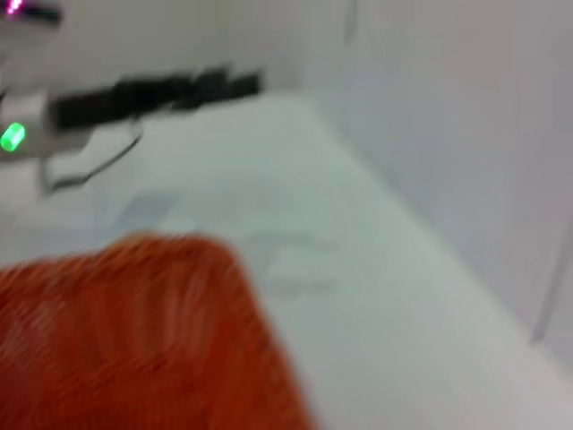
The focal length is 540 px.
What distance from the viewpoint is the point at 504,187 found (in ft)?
1.377

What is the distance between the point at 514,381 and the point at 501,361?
1.9 cm

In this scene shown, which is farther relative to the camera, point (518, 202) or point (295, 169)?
point (295, 169)

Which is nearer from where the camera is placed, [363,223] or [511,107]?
[511,107]

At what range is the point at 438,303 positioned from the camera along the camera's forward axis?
0.471m

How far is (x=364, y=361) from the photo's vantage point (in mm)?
416

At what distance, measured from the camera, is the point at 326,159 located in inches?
28.24

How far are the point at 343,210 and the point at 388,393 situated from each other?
25.3cm

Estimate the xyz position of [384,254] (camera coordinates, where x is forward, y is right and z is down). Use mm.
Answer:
(534, 91, 38)

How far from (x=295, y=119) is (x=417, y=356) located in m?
0.492

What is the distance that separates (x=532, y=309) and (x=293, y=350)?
0.608 ft

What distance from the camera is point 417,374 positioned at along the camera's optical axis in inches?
15.94

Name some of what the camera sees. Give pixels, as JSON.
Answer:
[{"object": "orange basket", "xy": [125, 331]}]

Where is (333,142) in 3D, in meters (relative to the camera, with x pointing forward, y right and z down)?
(0.758, 0.057, -0.103)

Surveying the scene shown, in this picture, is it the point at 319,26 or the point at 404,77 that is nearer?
the point at 404,77

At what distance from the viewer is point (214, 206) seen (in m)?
0.618

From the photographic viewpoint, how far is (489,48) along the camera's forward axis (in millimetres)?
411

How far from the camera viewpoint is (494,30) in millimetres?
402
